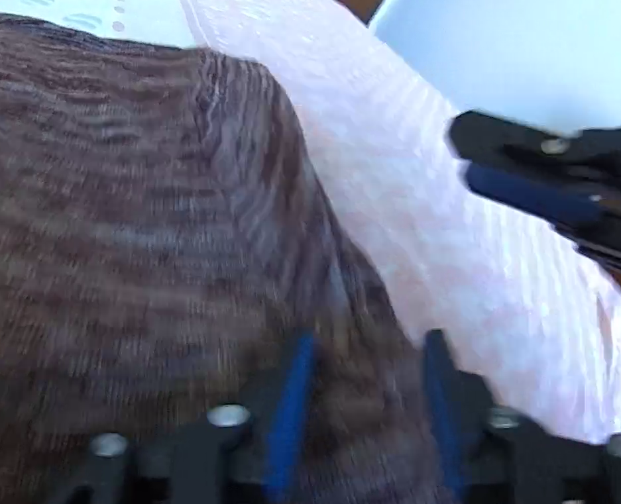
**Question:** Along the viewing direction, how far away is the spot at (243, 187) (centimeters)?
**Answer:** I'd estimate 18.1 cm.

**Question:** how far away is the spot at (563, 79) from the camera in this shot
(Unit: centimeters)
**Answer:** That's 157.5 cm.

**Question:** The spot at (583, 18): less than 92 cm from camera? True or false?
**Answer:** False

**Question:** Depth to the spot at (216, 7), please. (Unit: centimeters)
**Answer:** It's roughly 38.8 cm from the lens.

